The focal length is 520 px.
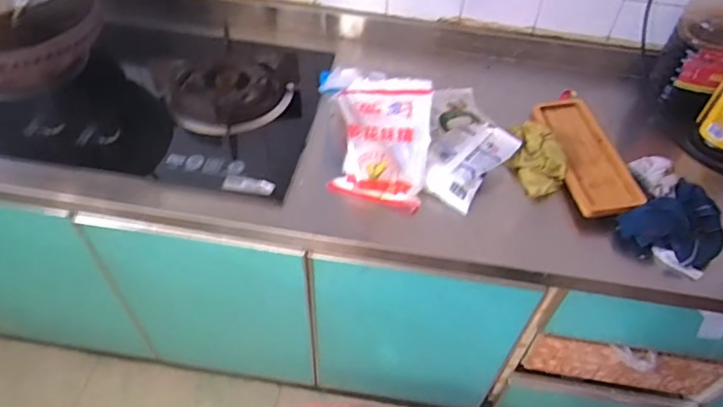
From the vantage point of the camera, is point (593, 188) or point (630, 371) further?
point (630, 371)

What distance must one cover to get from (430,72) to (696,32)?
0.55m

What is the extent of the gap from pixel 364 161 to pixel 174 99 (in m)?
0.39

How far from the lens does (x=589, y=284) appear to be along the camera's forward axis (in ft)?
2.62

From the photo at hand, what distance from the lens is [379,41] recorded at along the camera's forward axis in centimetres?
129.8

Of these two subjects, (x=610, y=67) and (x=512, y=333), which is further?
(x=610, y=67)

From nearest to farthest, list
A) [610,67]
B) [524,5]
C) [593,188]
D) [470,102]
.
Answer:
[593,188], [470,102], [524,5], [610,67]

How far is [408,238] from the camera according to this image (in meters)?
0.94

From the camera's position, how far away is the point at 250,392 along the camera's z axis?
1.42 m

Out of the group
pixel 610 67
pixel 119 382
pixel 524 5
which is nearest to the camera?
pixel 524 5

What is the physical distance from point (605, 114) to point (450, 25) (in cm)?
47.1

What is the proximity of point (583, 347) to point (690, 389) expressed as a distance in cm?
32.8

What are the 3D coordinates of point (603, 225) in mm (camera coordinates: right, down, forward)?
(394, 35, 840)

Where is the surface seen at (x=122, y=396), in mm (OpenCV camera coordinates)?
(-632, 510, 1407)

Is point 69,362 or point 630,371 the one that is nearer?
point 630,371

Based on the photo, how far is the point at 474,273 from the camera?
832 millimetres

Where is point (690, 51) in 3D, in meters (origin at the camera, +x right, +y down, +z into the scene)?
(0.623, -0.287, 0.972)

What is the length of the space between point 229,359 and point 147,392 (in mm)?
220

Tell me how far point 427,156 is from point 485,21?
0.44m

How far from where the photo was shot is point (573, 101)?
1016 millimetres

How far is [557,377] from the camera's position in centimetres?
120.9

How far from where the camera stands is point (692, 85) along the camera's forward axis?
0.99 metres

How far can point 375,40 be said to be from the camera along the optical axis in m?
1.30
